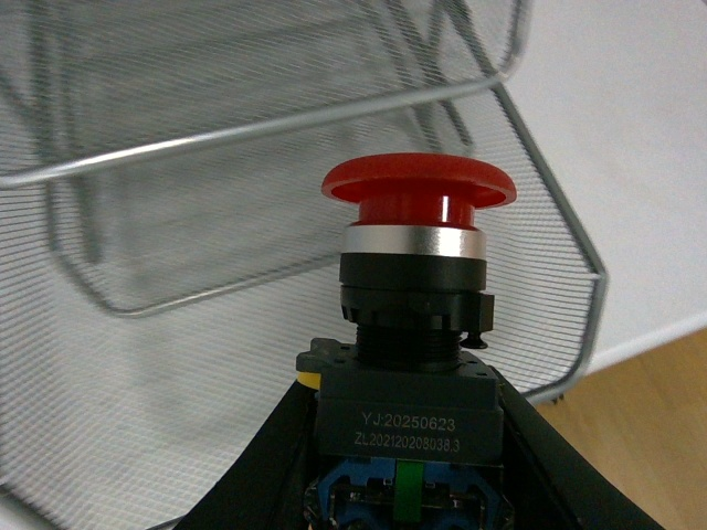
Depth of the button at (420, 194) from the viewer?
Its depth is about 79 millimetres.
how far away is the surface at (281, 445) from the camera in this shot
Roughly 72 millimetres.
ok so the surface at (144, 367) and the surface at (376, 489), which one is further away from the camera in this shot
My answer is the surface at (144, 367).
